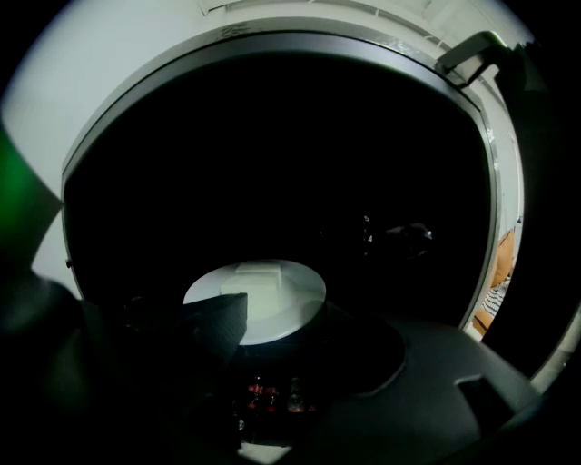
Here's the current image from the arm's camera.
- sensor-to-spot at (225, 311) distance: 6.4 cm
